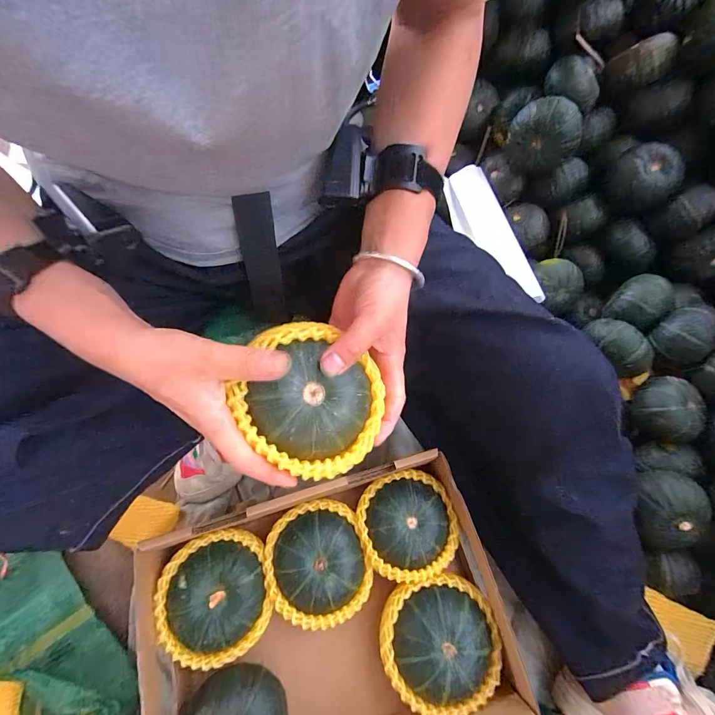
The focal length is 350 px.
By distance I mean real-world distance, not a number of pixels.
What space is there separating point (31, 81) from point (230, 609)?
0.43 m

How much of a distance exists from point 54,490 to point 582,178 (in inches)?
32.11

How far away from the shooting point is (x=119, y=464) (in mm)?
369

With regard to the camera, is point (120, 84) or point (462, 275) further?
point (462, 275)

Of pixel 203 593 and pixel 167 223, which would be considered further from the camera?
pixel 203 593

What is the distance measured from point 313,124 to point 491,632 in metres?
0.49

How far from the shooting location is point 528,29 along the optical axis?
62.6 centimetres

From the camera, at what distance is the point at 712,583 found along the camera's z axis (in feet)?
1.41

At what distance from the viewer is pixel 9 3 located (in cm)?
13.1

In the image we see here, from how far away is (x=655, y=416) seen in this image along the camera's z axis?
48.7 cm

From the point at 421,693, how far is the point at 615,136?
2.644 ft

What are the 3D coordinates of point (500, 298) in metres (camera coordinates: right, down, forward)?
(0.136, -0.056, 0.335)

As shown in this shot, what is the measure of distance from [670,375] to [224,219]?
0.59m

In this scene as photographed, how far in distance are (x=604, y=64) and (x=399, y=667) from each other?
2.980 feet

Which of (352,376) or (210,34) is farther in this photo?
(352,376)

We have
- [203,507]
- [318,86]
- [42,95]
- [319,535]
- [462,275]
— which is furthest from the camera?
[203,507]

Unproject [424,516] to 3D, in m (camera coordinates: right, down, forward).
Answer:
(0.076, 0.180, 0.400)

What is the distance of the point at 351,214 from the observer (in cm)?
34.7

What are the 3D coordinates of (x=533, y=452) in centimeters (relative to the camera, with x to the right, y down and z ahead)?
(16.7, 9.0, 33.4)

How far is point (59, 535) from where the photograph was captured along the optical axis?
0.39 m

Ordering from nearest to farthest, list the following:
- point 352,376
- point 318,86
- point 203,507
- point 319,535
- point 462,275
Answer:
point 318,86 → point 352,376 → point 462,275 → point 319,535 → point 203,507

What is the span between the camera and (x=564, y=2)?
1.923ft

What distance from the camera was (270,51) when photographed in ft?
0.53
